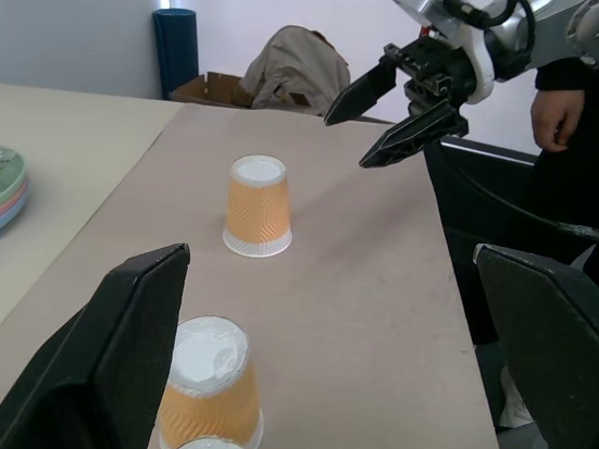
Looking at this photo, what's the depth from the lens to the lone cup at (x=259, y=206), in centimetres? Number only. 40.4
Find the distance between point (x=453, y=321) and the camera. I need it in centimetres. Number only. 38.0
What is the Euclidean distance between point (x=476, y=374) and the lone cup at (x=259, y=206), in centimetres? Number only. 23.4
